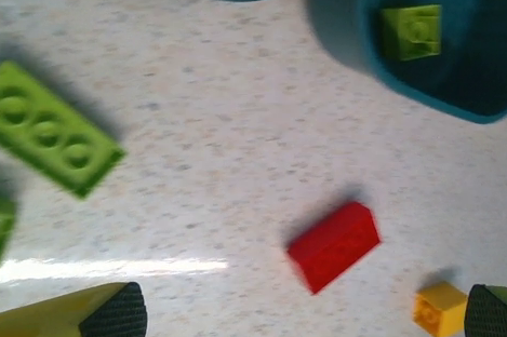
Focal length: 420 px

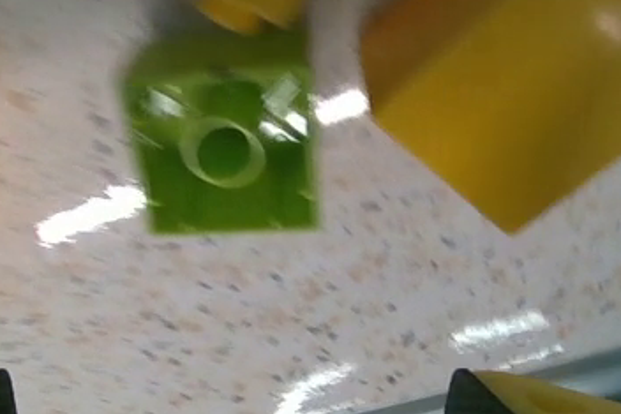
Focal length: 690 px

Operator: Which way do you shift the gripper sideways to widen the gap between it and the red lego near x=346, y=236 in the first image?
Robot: Left.
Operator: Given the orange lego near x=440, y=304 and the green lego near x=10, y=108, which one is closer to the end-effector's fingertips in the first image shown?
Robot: The green lego.
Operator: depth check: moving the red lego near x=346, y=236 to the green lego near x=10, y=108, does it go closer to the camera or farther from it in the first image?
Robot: Closer.
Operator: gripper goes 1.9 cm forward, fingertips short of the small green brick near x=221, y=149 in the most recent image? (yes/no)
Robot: Yes.
